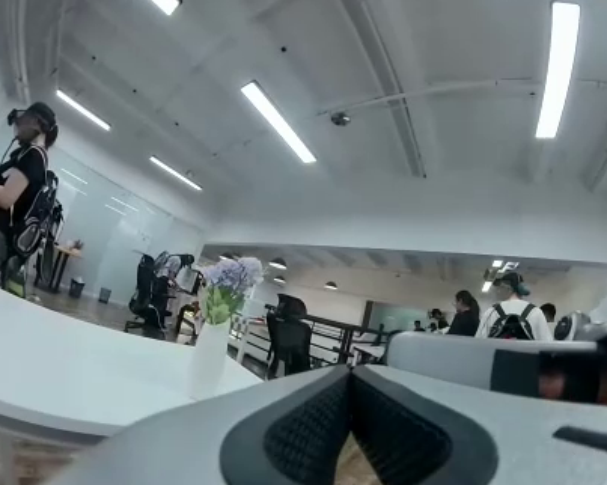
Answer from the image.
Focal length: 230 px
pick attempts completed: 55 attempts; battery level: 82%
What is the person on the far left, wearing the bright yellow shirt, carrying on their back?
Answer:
The shirt is black, not yellow; they're wearing a backpack.
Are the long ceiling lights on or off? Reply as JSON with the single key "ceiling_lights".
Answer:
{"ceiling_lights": "on"}
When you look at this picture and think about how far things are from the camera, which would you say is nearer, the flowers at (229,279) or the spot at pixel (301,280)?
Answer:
The flowers at (229,279), it seems.
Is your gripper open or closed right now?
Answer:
My gripper is closed, with the tips of its fingers meeting.
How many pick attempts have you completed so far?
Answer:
I have completed 55 pick attempts so far.
